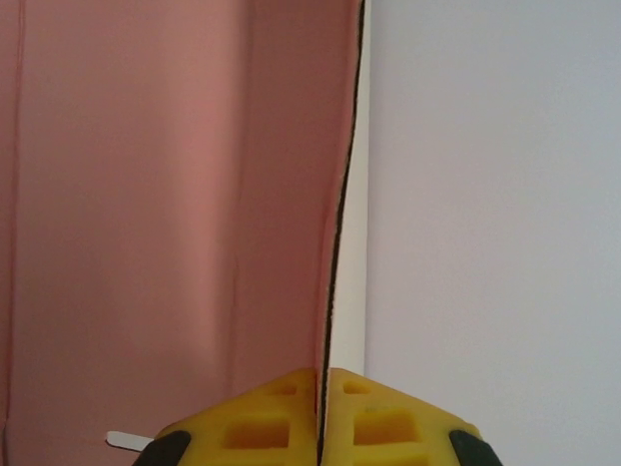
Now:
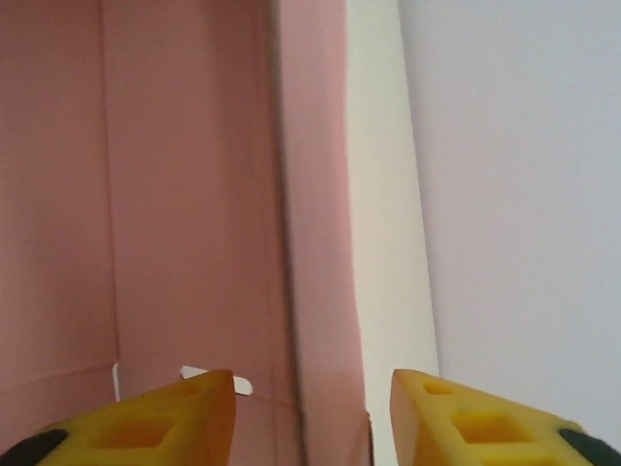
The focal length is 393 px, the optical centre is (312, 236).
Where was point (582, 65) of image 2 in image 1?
[528, 140]
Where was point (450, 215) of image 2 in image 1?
[394, 259]
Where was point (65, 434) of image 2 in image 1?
on the gripper
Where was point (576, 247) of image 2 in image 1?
[505, 303]
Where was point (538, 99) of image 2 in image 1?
[488, 163]
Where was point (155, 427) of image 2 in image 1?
on the gripper
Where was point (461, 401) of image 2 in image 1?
on the gripper
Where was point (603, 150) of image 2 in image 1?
[537, 218]
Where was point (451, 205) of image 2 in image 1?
[396, 249]
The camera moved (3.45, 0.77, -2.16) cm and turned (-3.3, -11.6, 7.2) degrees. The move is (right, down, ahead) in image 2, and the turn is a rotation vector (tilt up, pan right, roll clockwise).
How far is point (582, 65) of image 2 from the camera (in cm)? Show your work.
Same point in image 1: (528, 140)
Lens distortion: small
With the camera's turn undone = (528, 140) rotated by (3.3, 11.6, -7.2) degrees = (633, 63)
Disparity in x = 633 - 582 = 51 px
Pixels from centre = 633 - 312 = 321 px
Depth = (focal length · move right - pixels from centre · move ahead) / disparity = (393 · 3.45 - 321 · (-2.16)) / 51 = (1355.85 - (-693.36)) / 51 = 2049.21 / 51 = 40.2 cm
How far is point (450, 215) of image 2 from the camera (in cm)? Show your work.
Same point in image 1: (394, 259)
Lens distortion: small
With the camera's turn undone = (394, 259) rotated by (3.3, 11.6, -7.2) degrees = (483, 221)
Disparity in x = 483 - 450 = 33 px
Pixels from centre = 483 - 312 = 171 px
Depth = (focal length · move right - pixels from centre · move ahead) / disparity = (393 · 3.45 - 171 · (-2.16)) / 33 = (1355.85 - (-369.36)) / 33 = 1725.21 / 33 = 52.3 cm
